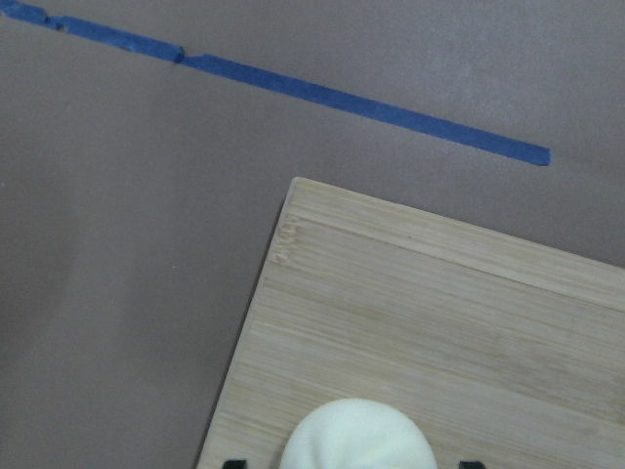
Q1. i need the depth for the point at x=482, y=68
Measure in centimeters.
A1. approx. 24 cm

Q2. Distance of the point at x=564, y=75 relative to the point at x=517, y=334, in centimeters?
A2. approx. 14 cm

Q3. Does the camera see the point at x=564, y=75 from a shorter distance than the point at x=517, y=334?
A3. no

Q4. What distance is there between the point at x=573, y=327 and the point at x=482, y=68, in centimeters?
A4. approx. 14 cm

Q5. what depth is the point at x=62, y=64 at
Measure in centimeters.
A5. approx. 24 cm

